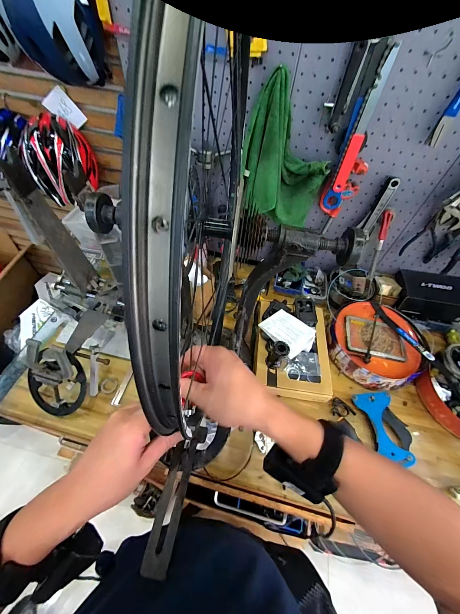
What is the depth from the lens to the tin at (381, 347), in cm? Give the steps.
Opposite edges: (328, 343), (424, 343)
Real size across the view ~ 31.5 cm
Size in the image = 424 - 328 = 96 px
Focal length ~ 250 px
Depth = focal length * real size / size in the image = 250 * 31.5 / 96 = 82.0 cm
